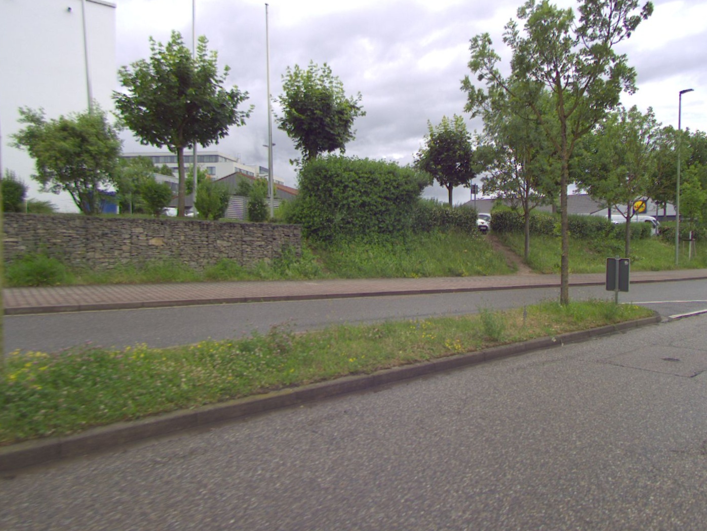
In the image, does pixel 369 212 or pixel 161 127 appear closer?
pixel 161 127

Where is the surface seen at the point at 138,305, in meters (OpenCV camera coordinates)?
(-3.87, 0.68, 9.29)

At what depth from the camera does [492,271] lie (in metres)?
19.6

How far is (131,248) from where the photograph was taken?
1305 centimetres

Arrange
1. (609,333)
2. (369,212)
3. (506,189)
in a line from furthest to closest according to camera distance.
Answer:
1. (506,189)
2. (369,212)
3. (609,333)

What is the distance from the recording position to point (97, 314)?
8338mm

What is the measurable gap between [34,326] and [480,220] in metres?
23.7

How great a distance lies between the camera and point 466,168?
22.8 metres

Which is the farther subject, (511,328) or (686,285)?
(686,285)

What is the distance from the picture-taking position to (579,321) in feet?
29.6

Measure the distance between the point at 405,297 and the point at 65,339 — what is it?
24.0ft

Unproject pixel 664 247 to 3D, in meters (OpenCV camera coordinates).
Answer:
(22.57, -1.28, 35.39)

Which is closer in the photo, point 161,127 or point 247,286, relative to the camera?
point 247,286

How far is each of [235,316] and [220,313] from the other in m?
0.45

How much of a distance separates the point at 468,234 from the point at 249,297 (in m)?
14.5

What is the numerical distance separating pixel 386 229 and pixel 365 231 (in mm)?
944

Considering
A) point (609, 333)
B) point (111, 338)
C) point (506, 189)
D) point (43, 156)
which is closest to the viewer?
point (111, 338)

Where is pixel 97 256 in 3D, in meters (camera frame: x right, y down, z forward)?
(-6.23, -0.21, 12.59)

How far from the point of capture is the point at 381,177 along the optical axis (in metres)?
18.1

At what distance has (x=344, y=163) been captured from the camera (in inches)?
679

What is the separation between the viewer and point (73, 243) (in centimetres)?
1231

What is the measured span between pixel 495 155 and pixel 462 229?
369 cm

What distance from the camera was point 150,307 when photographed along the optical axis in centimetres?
918
